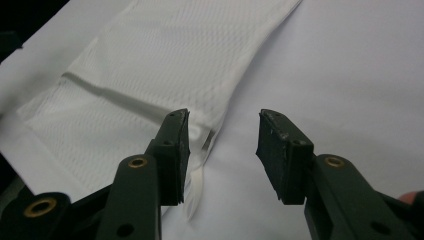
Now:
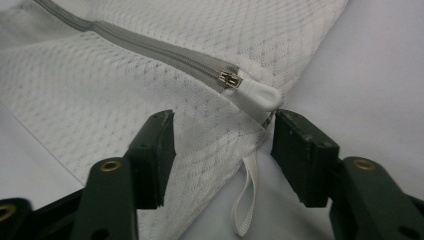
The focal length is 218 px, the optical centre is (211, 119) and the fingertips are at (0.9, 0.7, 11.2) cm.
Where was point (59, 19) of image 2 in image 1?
[82, 89]
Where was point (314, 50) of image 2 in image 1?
[237, 82]
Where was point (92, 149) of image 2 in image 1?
[105, 178]
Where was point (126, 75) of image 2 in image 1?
[124, 129]
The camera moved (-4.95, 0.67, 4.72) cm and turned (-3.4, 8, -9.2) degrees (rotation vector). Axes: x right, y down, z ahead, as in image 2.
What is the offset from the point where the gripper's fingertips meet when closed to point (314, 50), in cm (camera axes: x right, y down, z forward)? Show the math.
In image 1: (237, 82)
Lens distortion: small
With the camera's turn undone = (237, 82) rotated by (3.4, -8, 9.2) degrees = (213, 71)
Shift in x = 213 - 314 = -101 px
Pixels from centre = 213 - 211 = 2 px
Depth = (focal length · move right - pixels from centre · move ahead) / shift = (218 · (-4.95) - 2 · 4.72) / (-101) = (-1079.1 - 9.44) / (-101) = -1088.54 / (-101) = 10.8 cm
Right of the camera = (x - centre x) · depth / focal length = (314 - 211) · 10.8 / 218 = 5.1 cm
Down from the camera = (y - centre y) · depth / focal length = (50 - 119) · 10.8 / 218 = -3.4 cm
From the fingertips = (right, down, depth) - fingertips = (5.1, -3.4, 10.8) - (0.9, 0.7, 11.2) = (4.2, -4.1, -0.4) cm
Is that point where the fingertips would close? no
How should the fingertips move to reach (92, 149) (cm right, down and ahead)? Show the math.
In image 1: (105, 178)
Lens distortion: small
With the camera's turn undone = (105, 178) rotated by (3.4, -8, 9.2) degrees = (58, 147)
Shift in x = 58 - 92 = -34 px
Pixels from centre = 58 - 211 = -153 px
Depth = (focal length · move right - pixels from centre · move ahead) / shift = (218 · (-4.95) - (-153) · 4.72) / (-34) = (-1079.1 - (-722.16)) / (-34) = -356.94 / (-34) = 10.5 cm
Right of the camera = (x - centre x) · depth / focal length = (92 - 211) · 10.5 / 218 = -5.7 cm
Down from the camera = (y - centre y) · depth / focal length = (149 - 119) · 10.5 / 218 = 1.4 cm
From the fingertips = (right, down, depth) - fingertips = (-5.7, 1.4, 10.5) - (0.9, 0.7, 11.2) = (-6.6, 0.7, -0.7) cm
Is that point where the fingertips would close? no
